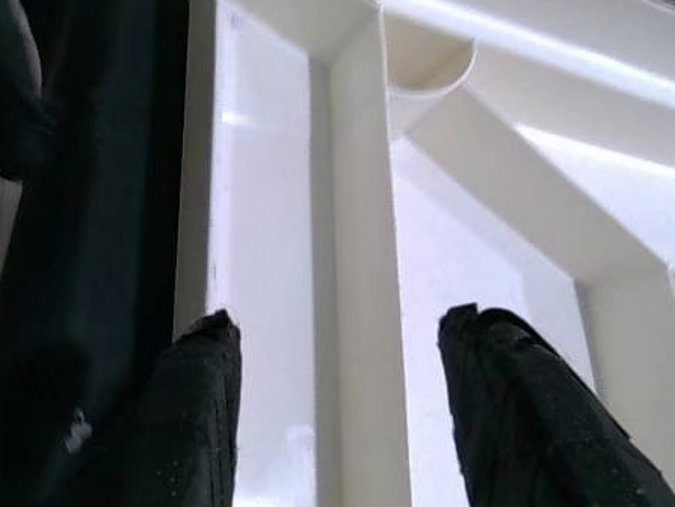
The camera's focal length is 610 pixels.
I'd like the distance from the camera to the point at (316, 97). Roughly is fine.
about 222 millimeters

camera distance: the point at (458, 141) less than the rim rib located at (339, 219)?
no

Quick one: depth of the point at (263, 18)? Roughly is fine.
about 218 millimeters

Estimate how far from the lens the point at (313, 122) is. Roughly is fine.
about 218 millimeters

